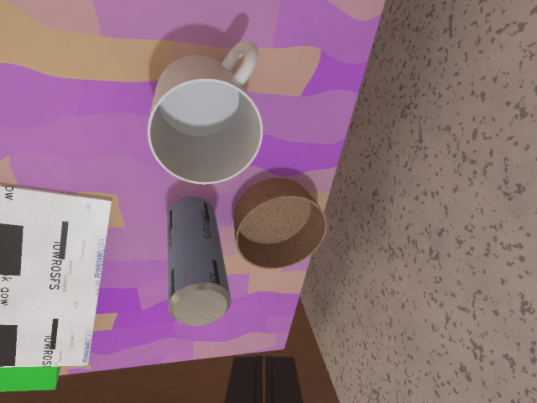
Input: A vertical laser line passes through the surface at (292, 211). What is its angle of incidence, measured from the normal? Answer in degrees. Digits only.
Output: 0
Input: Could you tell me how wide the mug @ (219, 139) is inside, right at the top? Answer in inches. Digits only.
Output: 3
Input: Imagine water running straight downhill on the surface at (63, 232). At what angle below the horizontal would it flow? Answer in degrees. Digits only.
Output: 11
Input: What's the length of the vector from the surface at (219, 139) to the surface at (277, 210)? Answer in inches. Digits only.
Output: 5
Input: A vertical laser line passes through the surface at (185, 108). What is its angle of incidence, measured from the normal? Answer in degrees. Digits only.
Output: 0
